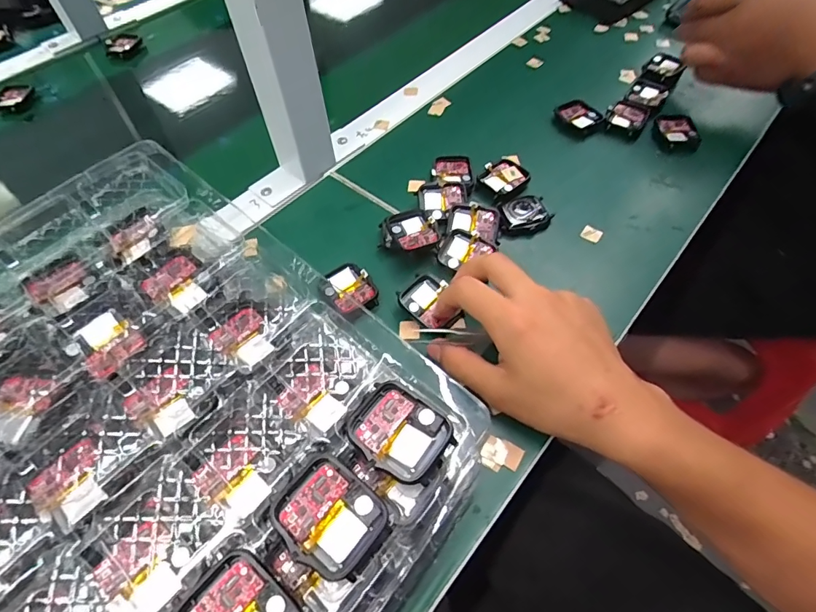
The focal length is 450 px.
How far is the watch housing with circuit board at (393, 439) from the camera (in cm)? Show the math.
Opposite edges: (361, 403), (437, 458)
Actual size ≈ 4.5 cm
Size in the image = sqrt((437 - 361)^2 + (458 - 403)^2) = 94 px
Distance = focal length * actual size / size in the image = 450 * 4.5 / 94 = 21.5 cm
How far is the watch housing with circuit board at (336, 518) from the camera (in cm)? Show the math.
Opposite edges: (290, 484), (366, 560)
Actual size ≈ 4.6 cm
Size in the image = sqrt((366 - 290)^2 + (560 - 484)^2) = 107 px
Distance = focal length * actual size / size in the image = 450 * 4.6 / 107 = 19.3 cm
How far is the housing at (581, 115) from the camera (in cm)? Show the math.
Opposite edges: (561, 104), (595, 127)
Actual size ≈ 4.2 cm
Size in the image = sqrt((595 - 561)^2 + (127 - 104)^2) = 41 px
Distance = focal length * actual size / size in the image = 450 * 4.2 / 41 = 46.1 cm
